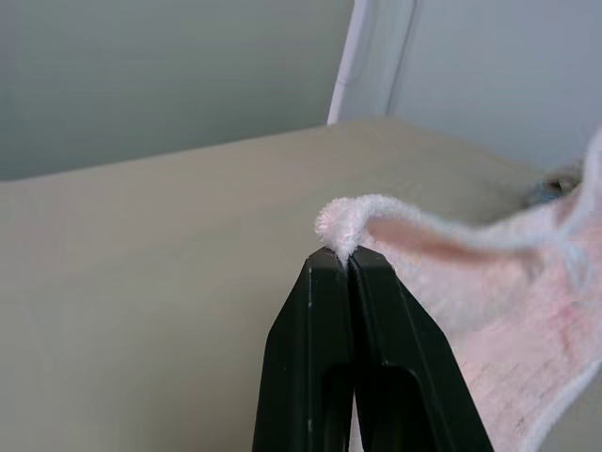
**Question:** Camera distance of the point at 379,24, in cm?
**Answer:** 92.3 cm

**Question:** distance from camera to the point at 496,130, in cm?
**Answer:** 85.1 cm

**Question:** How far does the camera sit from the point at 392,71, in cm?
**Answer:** 95.0 cm

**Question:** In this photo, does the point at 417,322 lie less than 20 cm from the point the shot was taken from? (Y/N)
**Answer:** Y

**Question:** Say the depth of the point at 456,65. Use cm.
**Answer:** 85.5 cm

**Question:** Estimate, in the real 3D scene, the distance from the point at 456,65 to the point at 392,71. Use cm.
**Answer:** 15.9 cm

